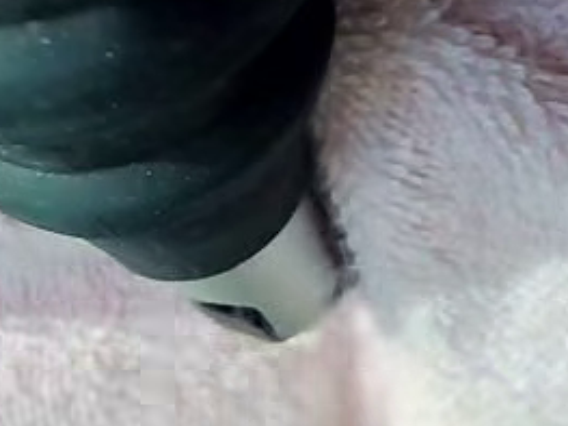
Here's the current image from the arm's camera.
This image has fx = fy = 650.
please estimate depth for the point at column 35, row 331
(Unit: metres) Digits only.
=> 0.113
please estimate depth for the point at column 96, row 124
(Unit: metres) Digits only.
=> 0.059
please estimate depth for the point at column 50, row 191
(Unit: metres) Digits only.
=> 0.066
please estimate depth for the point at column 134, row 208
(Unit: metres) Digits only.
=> 0.064
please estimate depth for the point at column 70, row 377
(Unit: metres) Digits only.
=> 0.116
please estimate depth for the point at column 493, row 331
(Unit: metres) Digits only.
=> 0.088
